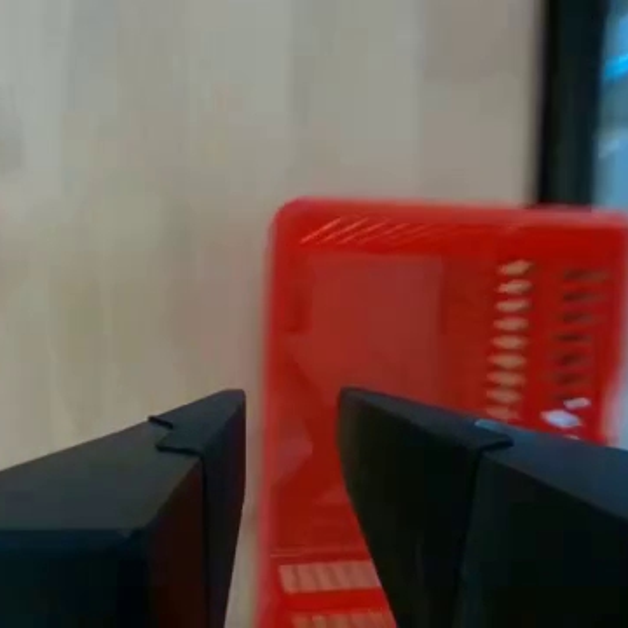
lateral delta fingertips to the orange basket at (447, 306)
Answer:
7.8 cm right
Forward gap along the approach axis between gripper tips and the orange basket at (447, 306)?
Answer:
12.5 cm
